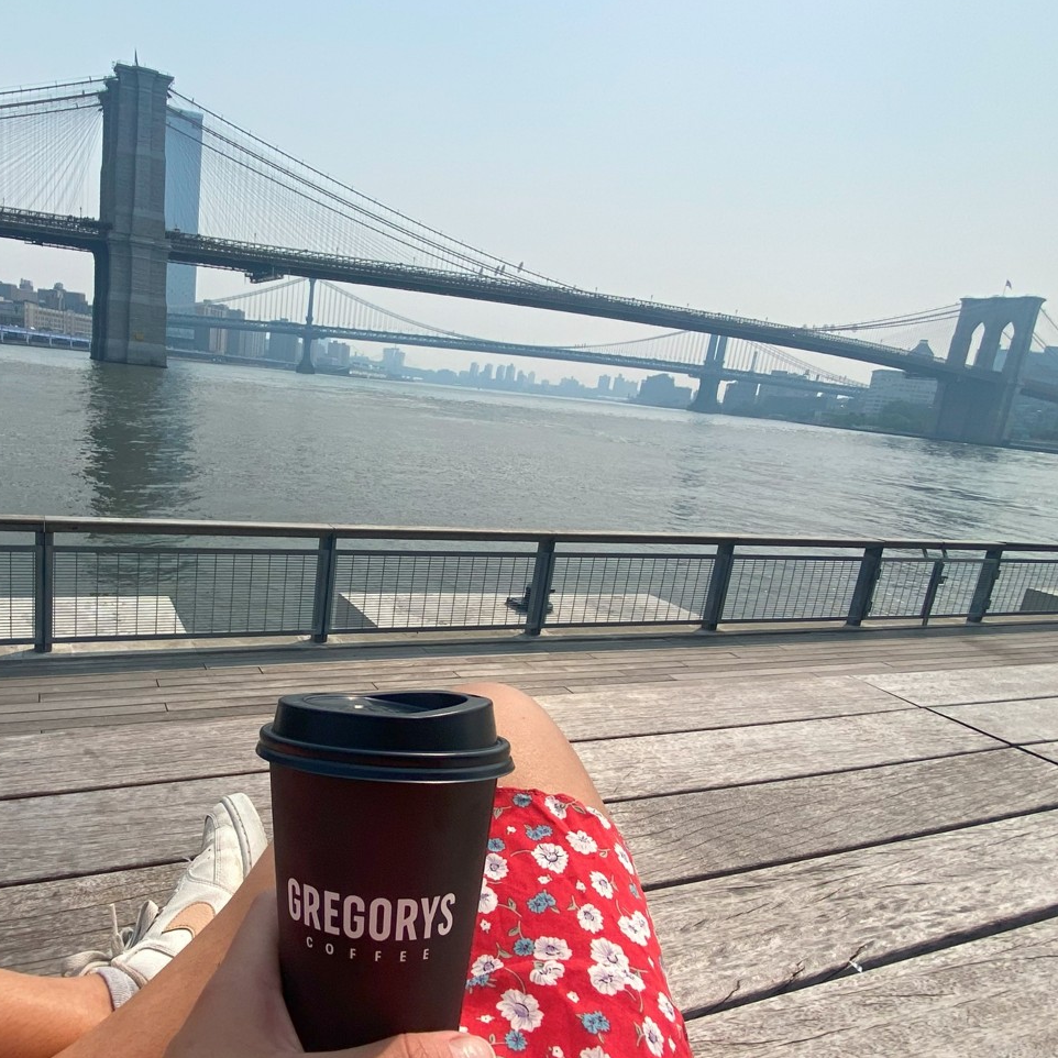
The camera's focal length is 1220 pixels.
### Give me the range from the camera to the black plastic lid. (Unit: m)
0.423m.

### Give me the range from the camera to the black coffee cup. (Unit: m)
0.440m.

### Give me the range from the camera to the white sneaker at pixel <195, 885>. (Unit: m)
0.857m.

### how far apart the white sneaker at pixel <195, 885> and the black plastic lid at pixel <386, 737>
(Unit: m)
0.482m.

### how wide the black coffee cup is, in m?
0.076m.

### Roughly how long would you say the black coffee cup is, in m?
0.125m.

### How long is it, the black plastic lid, in m?
0.087m.

